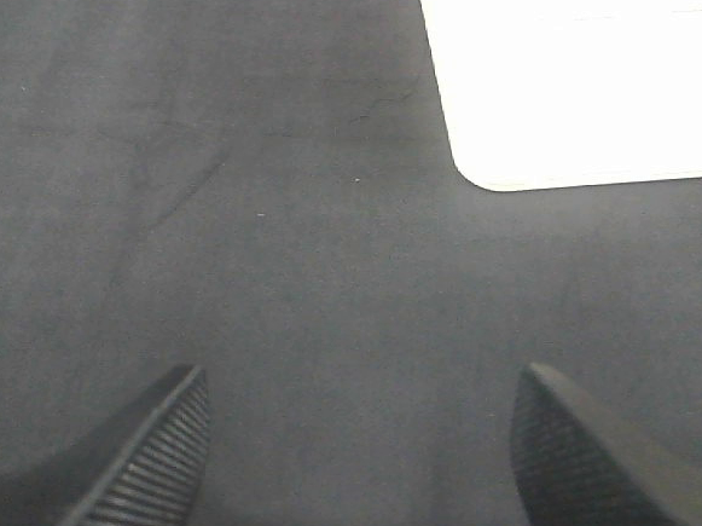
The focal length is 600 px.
* **nearest to cam (the spot at pixel [99, 454]|the spot at pixel [518, 27]):** the spot at pixel [99, 454]
* **camera distance the spot at pixel [540, 55] minus the spot at pixel [63, 255]:** 0.082m
* **estimated depth of the spot at pixel [640, 314]:** 0.352m
* **camera depth of the spot at pixel [516, 67]:** 0.462m
